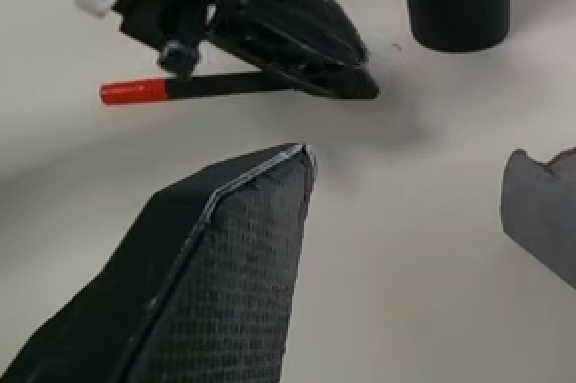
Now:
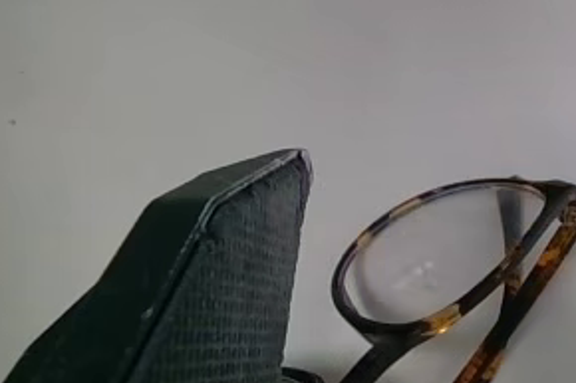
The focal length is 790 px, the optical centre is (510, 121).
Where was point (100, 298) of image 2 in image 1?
on the gripper
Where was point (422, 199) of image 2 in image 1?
out of view
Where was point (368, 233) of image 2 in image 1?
out of view
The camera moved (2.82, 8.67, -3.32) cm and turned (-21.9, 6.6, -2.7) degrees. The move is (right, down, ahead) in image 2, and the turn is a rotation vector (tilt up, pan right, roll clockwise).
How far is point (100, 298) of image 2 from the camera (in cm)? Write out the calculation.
Match in image 1: it moves with the camera, so can't triangulate
Depth: about 6.3 cm
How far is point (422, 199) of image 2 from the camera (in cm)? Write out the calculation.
Match in image 1: out of view, so can't triangulate
Depth: about 19.8 cm
